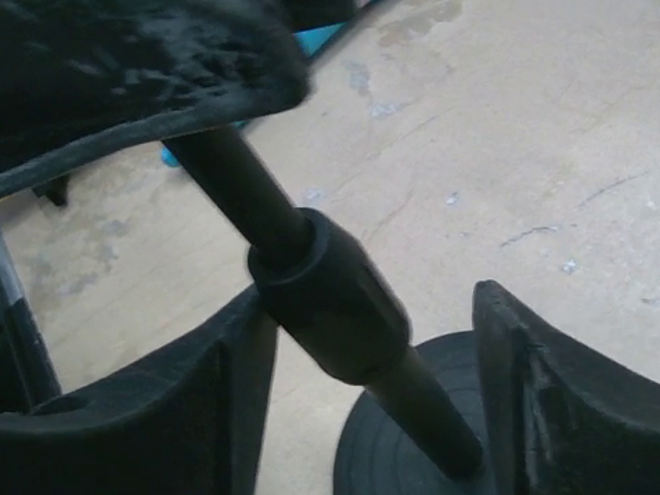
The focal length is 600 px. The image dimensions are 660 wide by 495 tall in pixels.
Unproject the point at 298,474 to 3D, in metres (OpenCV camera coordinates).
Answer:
(-0.013, 0.098, 0.264)

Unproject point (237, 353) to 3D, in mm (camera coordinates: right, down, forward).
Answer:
(-16, 19, 108)

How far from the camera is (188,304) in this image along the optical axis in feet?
1.144

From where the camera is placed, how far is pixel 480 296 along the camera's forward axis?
144mm

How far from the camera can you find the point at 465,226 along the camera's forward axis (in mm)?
288

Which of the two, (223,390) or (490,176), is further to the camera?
(490,176)

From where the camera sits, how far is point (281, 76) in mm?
64

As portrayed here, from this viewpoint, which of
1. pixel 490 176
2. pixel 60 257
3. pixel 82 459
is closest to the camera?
pixel 82 459

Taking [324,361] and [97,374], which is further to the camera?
[97,374]

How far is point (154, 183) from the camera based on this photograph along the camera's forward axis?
42.6cm

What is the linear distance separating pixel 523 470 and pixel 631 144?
21.7cm

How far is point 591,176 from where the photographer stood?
0.268 metres

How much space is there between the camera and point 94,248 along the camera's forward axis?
1.377ft

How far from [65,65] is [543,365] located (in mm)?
77

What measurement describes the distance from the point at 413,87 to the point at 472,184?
0.291ft

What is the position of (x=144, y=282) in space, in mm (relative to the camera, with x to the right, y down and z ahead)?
(-112, 21, 378)

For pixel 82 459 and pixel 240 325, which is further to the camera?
pixel 240 325

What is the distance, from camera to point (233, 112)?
70mm

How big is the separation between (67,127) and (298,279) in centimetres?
5.0

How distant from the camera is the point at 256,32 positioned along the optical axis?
61mm

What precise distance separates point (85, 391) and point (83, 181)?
0.420m

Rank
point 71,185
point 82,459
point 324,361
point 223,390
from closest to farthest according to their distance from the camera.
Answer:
point 82,459 < point 223,390 < point 324,361 < point 71,185

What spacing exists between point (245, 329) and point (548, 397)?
2.23 inches
